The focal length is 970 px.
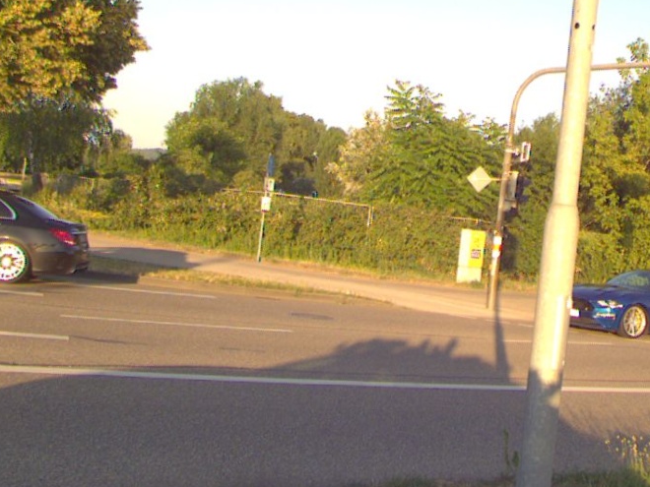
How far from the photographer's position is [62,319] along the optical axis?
12.5 metres

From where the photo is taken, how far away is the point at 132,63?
24493mm

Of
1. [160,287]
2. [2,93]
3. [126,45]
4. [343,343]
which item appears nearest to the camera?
[343,343]

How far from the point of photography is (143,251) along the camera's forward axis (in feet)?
84.4

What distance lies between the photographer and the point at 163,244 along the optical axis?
2765cm

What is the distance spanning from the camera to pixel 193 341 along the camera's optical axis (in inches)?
456

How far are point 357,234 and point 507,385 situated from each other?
64.1ft

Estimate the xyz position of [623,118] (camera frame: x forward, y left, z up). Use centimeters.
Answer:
(3529, -1120, 451)

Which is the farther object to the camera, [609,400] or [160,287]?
[160,287]

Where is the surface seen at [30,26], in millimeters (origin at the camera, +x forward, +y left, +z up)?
(18846, 5428, 3911)

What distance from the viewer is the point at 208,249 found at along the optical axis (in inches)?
1074

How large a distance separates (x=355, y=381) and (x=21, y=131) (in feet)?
138

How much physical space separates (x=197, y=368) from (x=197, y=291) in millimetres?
9550

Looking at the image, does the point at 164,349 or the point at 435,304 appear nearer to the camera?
the point at 164,349

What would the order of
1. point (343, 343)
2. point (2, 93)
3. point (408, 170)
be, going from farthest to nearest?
point (408, 170), point (2, 93), point (343, 343)

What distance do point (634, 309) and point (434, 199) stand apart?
13.3 m

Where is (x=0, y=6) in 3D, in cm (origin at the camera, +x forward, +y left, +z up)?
(2247, 710, 508)

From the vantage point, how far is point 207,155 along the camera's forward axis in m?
73.2

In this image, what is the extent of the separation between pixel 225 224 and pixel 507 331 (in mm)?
15657

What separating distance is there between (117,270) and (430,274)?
33.7ft

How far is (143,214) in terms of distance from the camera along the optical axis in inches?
1293

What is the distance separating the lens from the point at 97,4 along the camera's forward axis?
22.2m

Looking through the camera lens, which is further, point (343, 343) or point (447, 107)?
point (447, 107)
